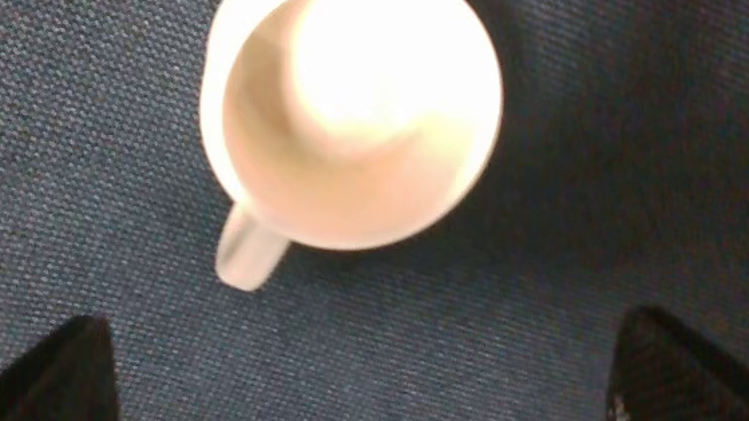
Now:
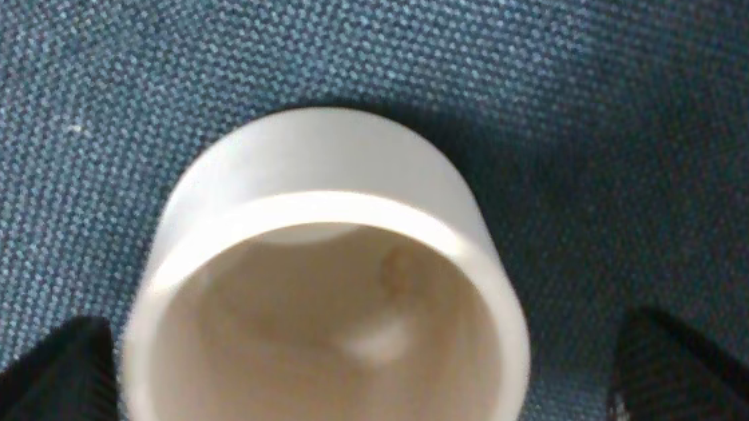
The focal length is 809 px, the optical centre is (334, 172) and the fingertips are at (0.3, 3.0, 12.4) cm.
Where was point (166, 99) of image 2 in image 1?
out of view
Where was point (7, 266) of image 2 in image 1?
[76, 57]
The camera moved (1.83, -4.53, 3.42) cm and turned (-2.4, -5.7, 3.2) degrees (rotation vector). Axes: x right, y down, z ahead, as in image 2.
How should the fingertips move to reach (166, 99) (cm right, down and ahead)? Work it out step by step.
Match in image 1: out of view, so can't triangulate
Estimated depth ≈ 13.1 cm
Right of the camera = (x − centre x) × depth / focal length = (166 − 334) × 13.1 / 809 = -2.7 cm
Down from the camera = (y − centre y) × depth / focal length = (99 − 172) × 13.1 / 809 = -1.2 cm
Offset = (right, down, depth) − fingertips = (-2.7, -1.2, 13.1) − (0.3, 3.0, 12.4) = (-3.0, -4.2, 0.7) cm
Would closing now pinch that exact spot? no
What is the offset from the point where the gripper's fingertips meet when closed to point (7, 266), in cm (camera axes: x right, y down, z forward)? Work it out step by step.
Match in image 1: (76, 57)
Lens distortion: small
Without the rotation = (76, 57) rotated by (2.4, 5.7, -3.2) degrees = (154, 38)
Disparity in y = 38 − 266 = -228 px
Pixels from centre = 38 − 172 = -134 px
Depth = (focal length × move down − pixels from centre × move ahead) / disparity = (809 × (-4.53) − (-134) × 3.42) / (-228) = (-3664.77 − (-458.28)) / (-228) = -3206.49 / (-228) = 14.1 cm
Right of the camera = (x − centre x) × depth / focal length = (7 − 334) × 14.1 / 809 = -5.7 cm
Down from the camera = (y − centre y) × depth / focal length = (266 − 172) × 14.1 / 809 = 1.6 cm
Offset = (right, down, depth) − fingertips = (-5.7, 1.6, 14.1) − (0.3, 3.0, 12.4) = (-6.0, -1.4, 1.7) cm
Would closing now pinch that exact spot? no
